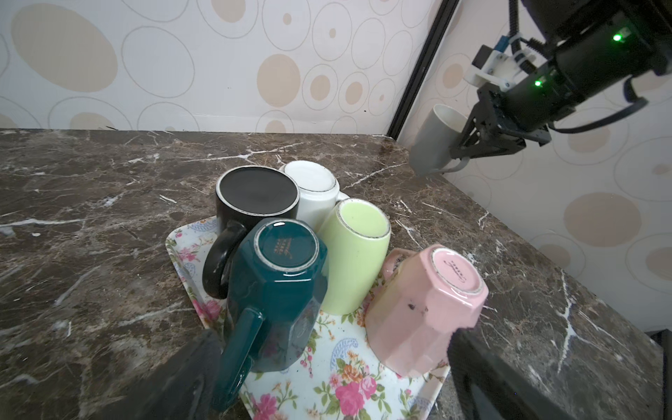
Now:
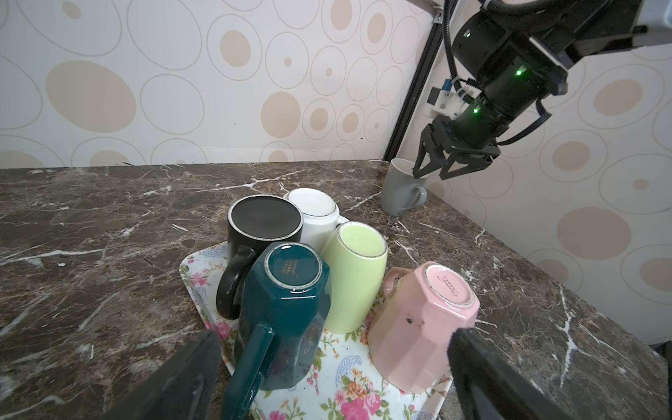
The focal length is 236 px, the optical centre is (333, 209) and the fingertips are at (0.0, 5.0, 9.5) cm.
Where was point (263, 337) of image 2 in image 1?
[252, 322]
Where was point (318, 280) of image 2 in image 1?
[314, 262]
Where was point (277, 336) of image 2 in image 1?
[267, 321]
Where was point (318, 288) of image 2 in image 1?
[314, 270]
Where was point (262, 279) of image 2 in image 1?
[251, 259]
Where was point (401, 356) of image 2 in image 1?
[400, 341]
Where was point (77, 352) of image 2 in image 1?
[52, 328]
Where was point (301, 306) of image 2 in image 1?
[294, 289]
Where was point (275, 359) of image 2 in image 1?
[266, 343]
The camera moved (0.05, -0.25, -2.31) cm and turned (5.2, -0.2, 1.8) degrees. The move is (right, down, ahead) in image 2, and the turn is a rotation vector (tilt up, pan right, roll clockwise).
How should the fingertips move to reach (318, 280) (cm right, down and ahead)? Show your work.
In image 1: (314, 262)
Lens distortion: small
Corrected for the turn = (314, 262) rotated by (-5.2, 0.2, -1.8) degrees = (316, 286)
Disparity in y = 286 - 280 = 6 px, too small to triangulate
Depth: about 18.5 cm
Right of the camera: about -1.2 cm
Down from the camera: about 5.3 cm
Offset = (right, down, depth) - fingertips = (-1.2, 5.3, 18.5) - (0.0, 5.0, 9.5) = (-1.2, 0.3, 9.0) cm
Would closing now pinch that exact spot? no
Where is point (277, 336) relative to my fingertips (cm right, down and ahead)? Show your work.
In image 1: (267, 321)
Lens distortion: small
Corrected for the turn = (267, 321) rotated by (-5.2, 0.2, -1.8) degrees = (269, 351)
Disparity in y = 351 - 336 = 15 px
Pixels from centre = 351 - 209 = 142 px
Depth = (focal length * move down - pixels from centre * move ahead) / disparity = (236 * (-0.25) - 142 * (-2.31)) / 15 = (-59 - (-328.02)) / 15 = 269.02 / 15 = 17.9 cm
Right of the camera: about -4.3 cm
Down from the camera: about 9.1 cm
Offset = (right, down, depth) - fingertips = (-4.3, 9.1, 17.9) - (0.0, 5.0, 9.5) = (-4.3, 4.1, 8.4) cm
Would closing now pinch that exact spot? no
